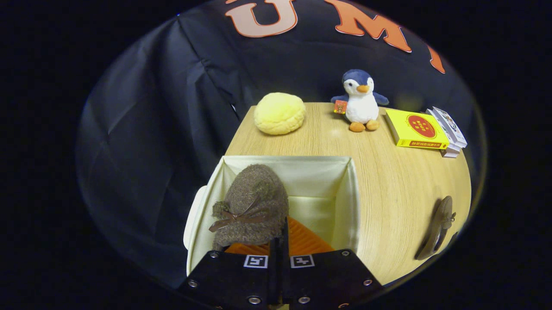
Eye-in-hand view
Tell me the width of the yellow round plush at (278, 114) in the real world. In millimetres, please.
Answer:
153 mm
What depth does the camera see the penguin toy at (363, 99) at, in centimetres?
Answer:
33.2 cm
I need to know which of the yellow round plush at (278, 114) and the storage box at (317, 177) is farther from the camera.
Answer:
The yellow round plush
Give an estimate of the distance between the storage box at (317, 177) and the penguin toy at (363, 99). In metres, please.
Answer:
0.330 m
